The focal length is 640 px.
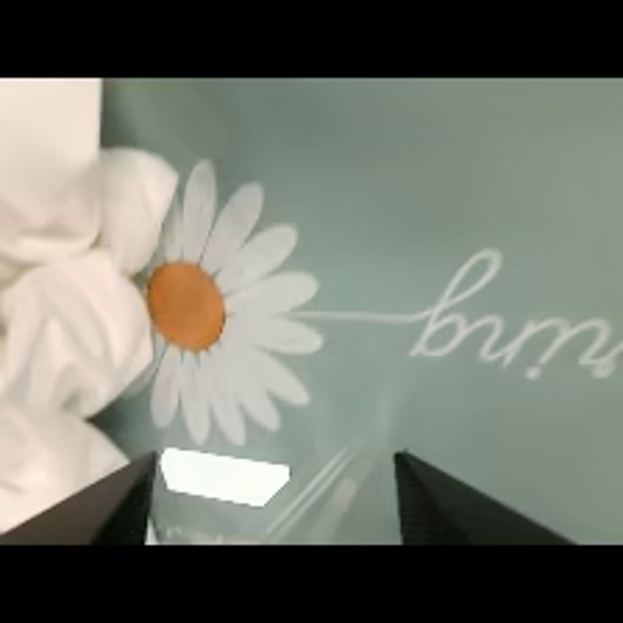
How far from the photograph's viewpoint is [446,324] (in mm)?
214

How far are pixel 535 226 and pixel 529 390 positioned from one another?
5.3cm

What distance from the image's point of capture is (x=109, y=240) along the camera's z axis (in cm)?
25.8

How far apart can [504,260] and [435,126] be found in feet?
0.153

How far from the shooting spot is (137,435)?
309mm

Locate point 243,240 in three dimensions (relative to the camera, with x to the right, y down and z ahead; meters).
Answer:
(-0.010, -0.040, 0.242)

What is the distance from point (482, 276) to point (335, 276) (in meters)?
0.051

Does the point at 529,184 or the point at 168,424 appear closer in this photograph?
the point at 529,184

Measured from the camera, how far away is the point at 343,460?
0.254 metres

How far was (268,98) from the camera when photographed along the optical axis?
0.716 ft

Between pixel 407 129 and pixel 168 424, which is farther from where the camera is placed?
pixel 168 424

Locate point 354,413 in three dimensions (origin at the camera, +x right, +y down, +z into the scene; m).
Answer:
(0.032, 0.026, 0.244)

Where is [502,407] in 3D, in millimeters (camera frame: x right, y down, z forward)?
(78, 21, 215)

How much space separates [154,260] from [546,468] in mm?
169

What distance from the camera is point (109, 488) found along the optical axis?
0.163 m

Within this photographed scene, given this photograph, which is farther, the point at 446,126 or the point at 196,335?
the point at 196,335

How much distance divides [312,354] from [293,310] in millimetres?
19

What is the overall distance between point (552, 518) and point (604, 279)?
85mm

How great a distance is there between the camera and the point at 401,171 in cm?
20.6

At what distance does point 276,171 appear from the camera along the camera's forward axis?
0.227 m

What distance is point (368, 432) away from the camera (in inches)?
9.59
